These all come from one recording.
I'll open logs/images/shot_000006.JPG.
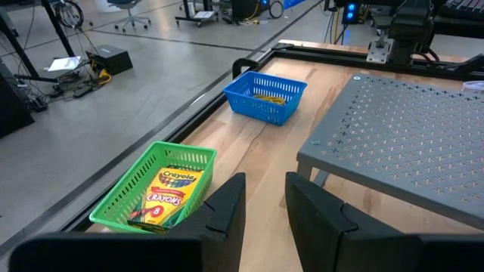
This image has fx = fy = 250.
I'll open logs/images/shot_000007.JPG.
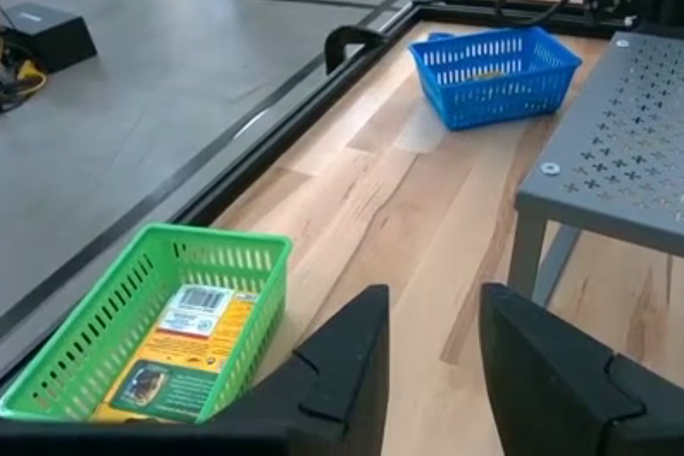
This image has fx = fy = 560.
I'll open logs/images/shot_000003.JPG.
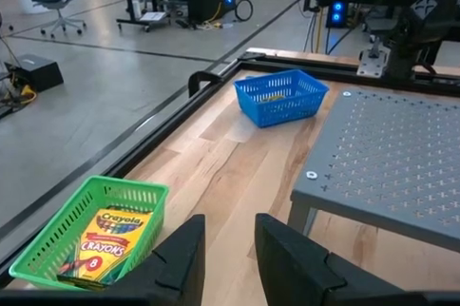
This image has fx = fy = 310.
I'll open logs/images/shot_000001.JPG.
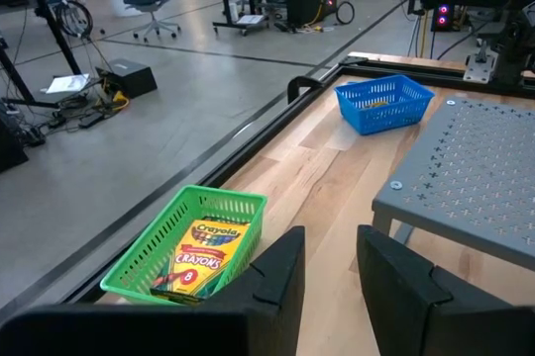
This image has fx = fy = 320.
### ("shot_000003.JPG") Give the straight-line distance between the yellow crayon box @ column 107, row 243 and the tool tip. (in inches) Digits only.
10.5

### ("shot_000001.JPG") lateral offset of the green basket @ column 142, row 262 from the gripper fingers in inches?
6.9 to the left

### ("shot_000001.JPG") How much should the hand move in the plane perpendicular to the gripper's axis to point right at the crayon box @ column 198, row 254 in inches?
4.8 to the left; 5.4 down

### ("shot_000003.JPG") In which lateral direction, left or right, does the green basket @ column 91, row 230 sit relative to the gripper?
left

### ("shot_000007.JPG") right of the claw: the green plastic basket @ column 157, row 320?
No.

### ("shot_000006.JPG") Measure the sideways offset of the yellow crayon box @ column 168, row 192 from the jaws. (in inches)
4.7 to the left

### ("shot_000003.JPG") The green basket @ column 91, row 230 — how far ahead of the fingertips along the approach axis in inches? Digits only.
8.6

